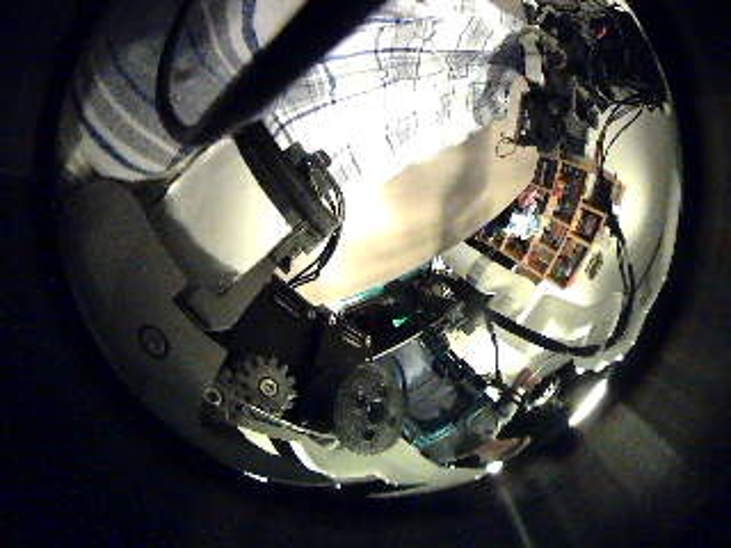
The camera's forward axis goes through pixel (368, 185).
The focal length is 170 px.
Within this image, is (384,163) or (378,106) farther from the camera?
(384,163)

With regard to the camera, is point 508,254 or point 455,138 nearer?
point 455,138

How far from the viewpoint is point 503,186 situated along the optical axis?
1.442 feet

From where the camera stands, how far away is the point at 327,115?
0.16 metres

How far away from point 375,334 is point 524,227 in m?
1.57

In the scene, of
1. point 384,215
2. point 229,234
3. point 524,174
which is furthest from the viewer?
point 524,174

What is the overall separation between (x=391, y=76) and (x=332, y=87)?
0.07 metres

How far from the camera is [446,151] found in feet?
0.89

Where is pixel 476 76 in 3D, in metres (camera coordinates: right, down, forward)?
(0.184, -0.185, 0.232)

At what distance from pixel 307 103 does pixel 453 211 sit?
32.8 centimetres

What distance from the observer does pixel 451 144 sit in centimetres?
26.0

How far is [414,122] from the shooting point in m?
0.21

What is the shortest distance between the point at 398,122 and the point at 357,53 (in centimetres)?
8.9

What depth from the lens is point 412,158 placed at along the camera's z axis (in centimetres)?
22.8

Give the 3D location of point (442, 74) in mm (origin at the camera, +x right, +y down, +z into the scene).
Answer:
(101, -152, 201)

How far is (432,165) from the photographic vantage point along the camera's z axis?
0.27m

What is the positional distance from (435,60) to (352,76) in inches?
4.83

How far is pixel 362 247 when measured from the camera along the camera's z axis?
0.25 metres

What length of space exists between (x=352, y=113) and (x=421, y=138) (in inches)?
4.03

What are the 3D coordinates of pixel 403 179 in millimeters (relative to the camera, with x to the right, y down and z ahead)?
(50, -8, 246)

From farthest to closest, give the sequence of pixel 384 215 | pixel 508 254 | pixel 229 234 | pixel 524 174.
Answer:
pixel 508 254 > pixel 524 174 > pixel 384 215 > pixel 229 234

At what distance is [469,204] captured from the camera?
1.185ft
